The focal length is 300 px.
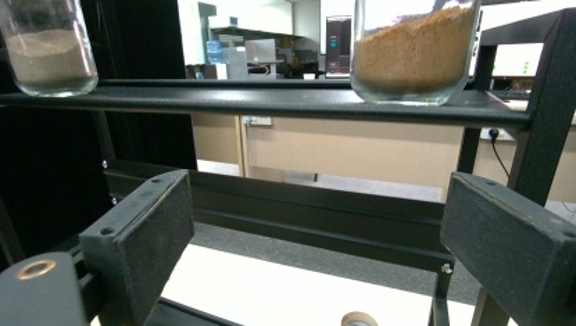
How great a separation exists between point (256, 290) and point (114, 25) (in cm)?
122.9

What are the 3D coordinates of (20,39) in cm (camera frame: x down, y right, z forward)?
(-9.0, -19.5, 22.0)

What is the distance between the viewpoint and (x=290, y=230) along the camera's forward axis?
0.259 metres

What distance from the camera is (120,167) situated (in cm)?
32.1

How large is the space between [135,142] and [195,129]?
0.587 meters

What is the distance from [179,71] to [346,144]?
0.854 meters

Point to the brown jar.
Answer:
[417,50]

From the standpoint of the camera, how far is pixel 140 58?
1268mm

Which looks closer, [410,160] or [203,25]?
[410,160]

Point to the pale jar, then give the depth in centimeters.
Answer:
[49, 54], 22.6 centimeters

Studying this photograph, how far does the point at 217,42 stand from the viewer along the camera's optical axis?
4946 millimetres

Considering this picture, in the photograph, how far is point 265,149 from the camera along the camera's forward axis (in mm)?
1740

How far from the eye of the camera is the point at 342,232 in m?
0.242

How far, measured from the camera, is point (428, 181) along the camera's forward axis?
1.445 metres

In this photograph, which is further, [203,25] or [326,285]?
[203,25]

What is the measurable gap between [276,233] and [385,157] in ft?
4.287

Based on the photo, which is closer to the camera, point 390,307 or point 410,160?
point 390,307

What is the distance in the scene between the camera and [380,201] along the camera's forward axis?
223 millimetres

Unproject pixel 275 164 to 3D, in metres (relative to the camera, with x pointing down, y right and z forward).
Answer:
(0.008, -0.072, 1.757)
